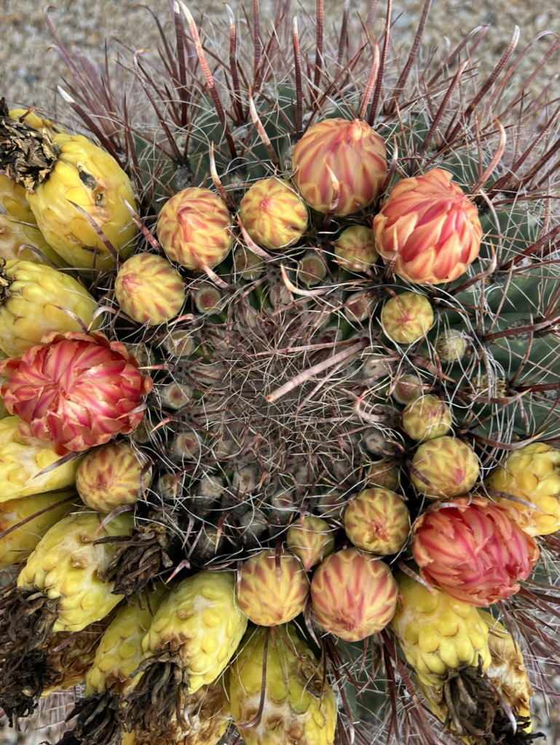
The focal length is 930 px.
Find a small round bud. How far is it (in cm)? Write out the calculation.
Position in the image: (112, 476)
Endpoints: (79, 494), (147, 458)
Size in pixels = sqrt((147 - 79)**2 + (494 - 458)**2) = 77 px
Physical size ~ 2.1 cm
Distance from the camera = focal length * physical size / size in pixels = 930 * 2.1 / 77 = 25.4 cm
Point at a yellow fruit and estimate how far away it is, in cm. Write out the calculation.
Position in the image: (90, 198)
Endpoints: (69, 135), (99, 268)
Size in pixels = sqrt((99 - 69)**2 + (268 - 135)**2) = 136 px
Physical size ~ 3.8 cm
Distance from the camera = focal length * physical size / size in pixels = 930 * 3.8 / 136 = 26.0 cm
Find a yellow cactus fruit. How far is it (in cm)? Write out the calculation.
Position in the image: (186, 648)
Endpoints: (139, 732), (227, 572)
Size in pixels = sqrt((227 - 139)**2 + (732 - 572)**2) = 183 px
Physical size ~ 4.8 cm
Distance from the camera = focal length * physical size / size in pixels = 930 * 4.8 / 183 = 24.4 cm
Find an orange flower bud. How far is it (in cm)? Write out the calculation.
Position in the image: (473, 551)
Endpoints: (413, 528), (530, 571)
Size in pixels = sqrt((530 - 413)**2 + (571 - 528)**2) = 125 px
Physical size ~ 3.2 cm
Distance from the camera = focal length * physical size / size in pixels = 930 * 3.2 / 125 = 23.8 cm
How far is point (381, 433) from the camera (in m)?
0.263
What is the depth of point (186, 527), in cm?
26.7
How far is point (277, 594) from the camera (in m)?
0.247
